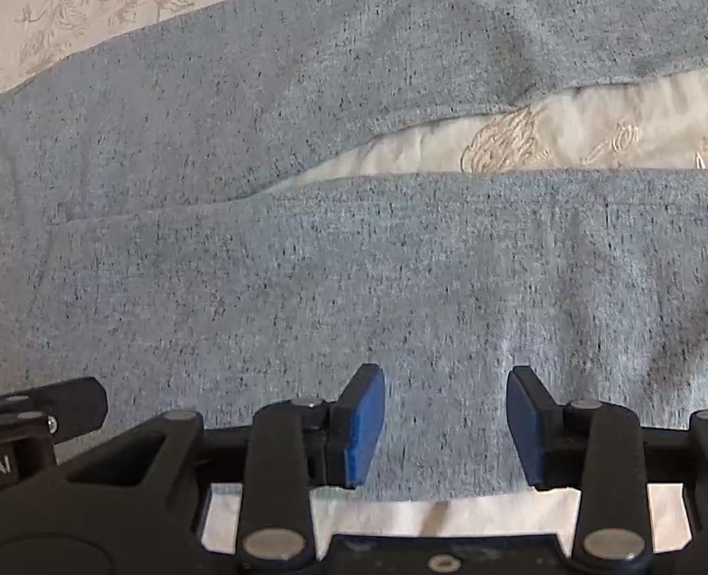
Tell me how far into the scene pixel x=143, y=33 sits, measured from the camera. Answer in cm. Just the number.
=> 50.3
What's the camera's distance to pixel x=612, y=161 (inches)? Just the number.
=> 11.8
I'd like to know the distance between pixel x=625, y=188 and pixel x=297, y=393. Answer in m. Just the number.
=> 0.221
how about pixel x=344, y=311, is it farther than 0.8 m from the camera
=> No
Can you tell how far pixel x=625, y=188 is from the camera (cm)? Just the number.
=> 29.6
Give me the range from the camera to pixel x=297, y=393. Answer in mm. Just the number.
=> 330
